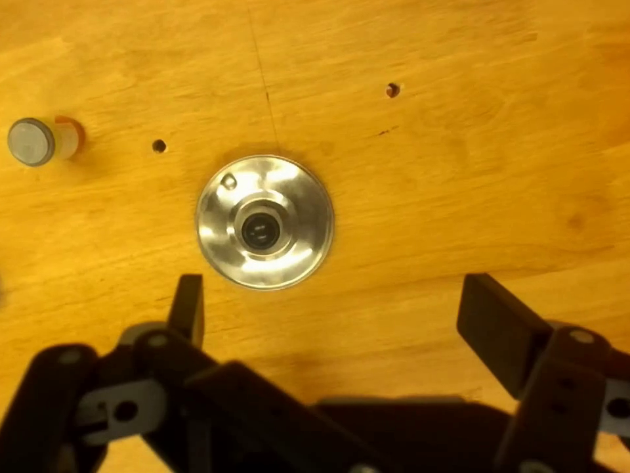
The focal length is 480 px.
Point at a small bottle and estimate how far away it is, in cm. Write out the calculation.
Pixel: (45, 140)
Opposite edges: (45, 120), (46, 161)
Apparent span = √((46 - 45)² + (161 - 120)²) = 41 px
Actual span ≈ 2.4 cm
Distance = focal length × actual span / apparent span = 480 × 2.4 / 41 = 28.1 cm
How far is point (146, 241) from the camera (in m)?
0.35
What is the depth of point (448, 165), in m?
0.32
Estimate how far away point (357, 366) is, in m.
0.36
